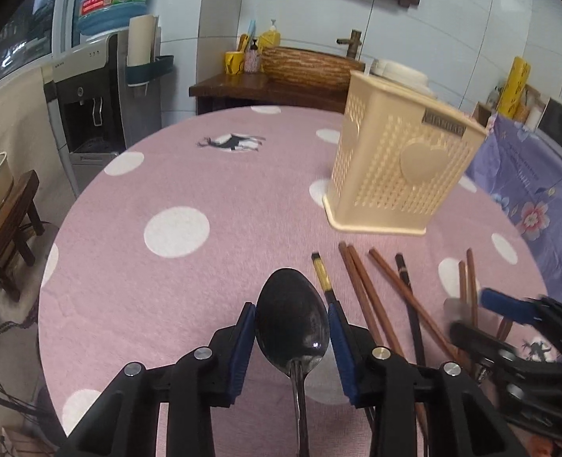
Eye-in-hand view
Query: Roughly how far is the spoon located at [292, 320] from the spot at pixel [265, 387] in the actual scene? Answer in metres. A rough figure will do. Digits only.
Result: 0.08
Query: What's the distance to the spoon located at [292, 320] from the camera position? Answer in metres. A rough figure will do. Digits only.
Result: 0.10
Query: Measure the straight-line distance from the spot at pixel [423, 84] to the spot at pixel [164, 121]. Answer in metres. A rough figure will do. Digits only.
Result: 0.96
Query: How far does the camera sit from the spot at pixel [423, 84]? Answer in metres. A rough figure will do. Digits only.
Result: 0.55
Query: Compute the depth of the spot at pixel [317, 54] in camera coordinates. Answer in metres. A rough figure will do. Digits only.
Result: 0.60
Query: Identify whichever of the spot at pixel [164, 121] and the spot at pixel [201, 293] lies farther from the camera.
Result: spot at pixel [164, 121]
Query: Camera-to-spot at pixel [265, 387] range? Answer in metres. A rough figure will do. Digits only.
Result: 0.14
Query: Find which of the spot at pixel [237, 78] and the spot at pixel [336, 201] lies farther from the camera.
Result: spot at pixel [237, 78]
